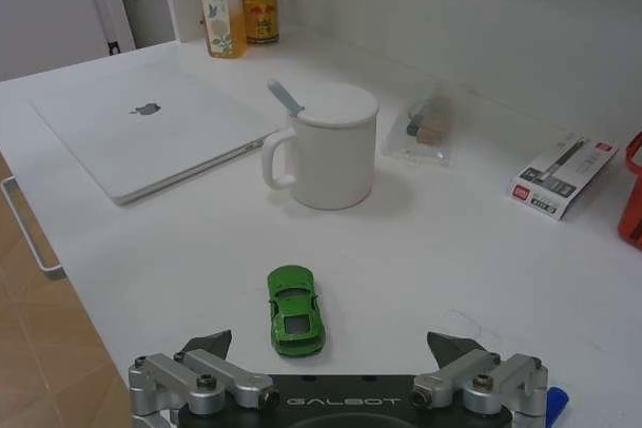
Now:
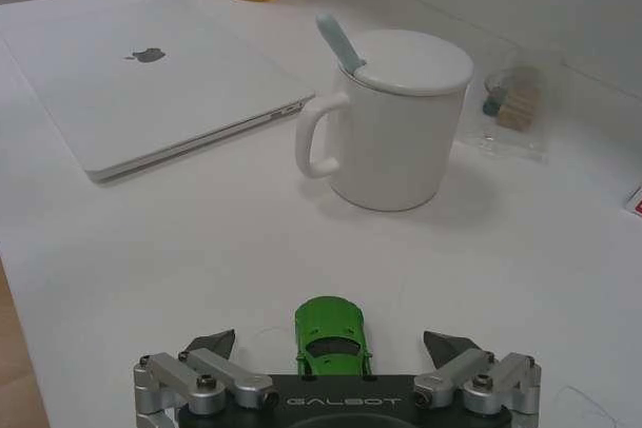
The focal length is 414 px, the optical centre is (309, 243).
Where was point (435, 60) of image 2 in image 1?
[352, 103]
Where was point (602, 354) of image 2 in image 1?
[478, 289]
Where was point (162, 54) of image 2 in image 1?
[158, 107]
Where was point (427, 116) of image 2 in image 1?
[349, 140]
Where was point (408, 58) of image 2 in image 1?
[334, 103]
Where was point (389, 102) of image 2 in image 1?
[322, 133]
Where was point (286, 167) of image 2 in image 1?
[259, 184]
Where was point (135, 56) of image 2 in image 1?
[137, 110]
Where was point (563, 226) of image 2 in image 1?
[460, 210]
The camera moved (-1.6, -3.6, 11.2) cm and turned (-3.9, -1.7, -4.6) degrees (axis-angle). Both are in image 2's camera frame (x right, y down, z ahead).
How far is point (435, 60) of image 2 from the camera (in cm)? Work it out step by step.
Match in image 1: (352, 103)
Lens distortion: small
With the camera's turn undone = (352, 103) rotated by (3.9, 1.7, 4.6) degrees = (378, 75)
Parallax in x = 378 - 435 = -57 px
Pixels from centre = 378 - 309 = 69 px
Depth = (focal length * move right - pixels from centre * move ahead) / parallax = (414 * (-1.6) - 69 * 11.2) / (-57) = (-662.4 - 772.8) / (-57) = -1435.2 / (-57) = 25.2 cm
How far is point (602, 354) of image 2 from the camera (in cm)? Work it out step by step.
Match in image 1: (478, 289)
Lens distortion: small
With the camera's turn undone = (478, 289) rotated by (3.9, 1.7, 4.6) degrees = (488, 275)
Parallax in x = 488 - 602 = -114 px
Pixels from centre = 488 - 309 = 179 px
Depth = (focal length * move right - pixels from centre * move ahead) / parallax = (414 * (-1.6) - 179 * 11.2) / (-114) = (-662.4 - 2004.8) / (-114) = -2667.2 / (-114) = 23.4 cm
